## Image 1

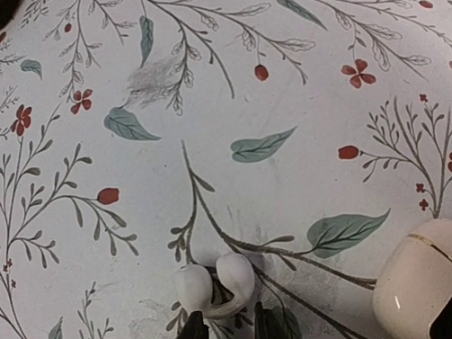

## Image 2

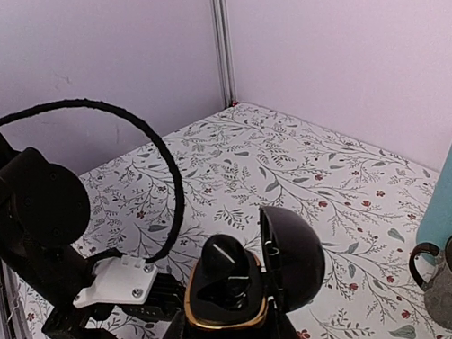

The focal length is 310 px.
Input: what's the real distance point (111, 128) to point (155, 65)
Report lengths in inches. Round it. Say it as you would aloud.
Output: eight inches
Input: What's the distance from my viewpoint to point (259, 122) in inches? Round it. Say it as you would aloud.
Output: thirty inches
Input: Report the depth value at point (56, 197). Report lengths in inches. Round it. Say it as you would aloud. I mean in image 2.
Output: seven inches
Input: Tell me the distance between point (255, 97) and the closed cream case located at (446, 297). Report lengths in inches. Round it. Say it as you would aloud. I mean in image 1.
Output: four inches
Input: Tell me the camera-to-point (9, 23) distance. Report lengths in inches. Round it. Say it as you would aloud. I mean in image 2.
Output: nineteen inches
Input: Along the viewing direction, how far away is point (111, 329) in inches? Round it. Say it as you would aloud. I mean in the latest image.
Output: thirteen inches
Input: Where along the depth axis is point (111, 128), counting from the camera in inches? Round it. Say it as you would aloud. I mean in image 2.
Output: twenty-nine inches
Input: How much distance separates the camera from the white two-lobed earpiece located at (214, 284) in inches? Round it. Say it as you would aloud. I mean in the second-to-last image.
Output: four inches
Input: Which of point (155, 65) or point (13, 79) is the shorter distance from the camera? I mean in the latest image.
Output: point (13, 79)
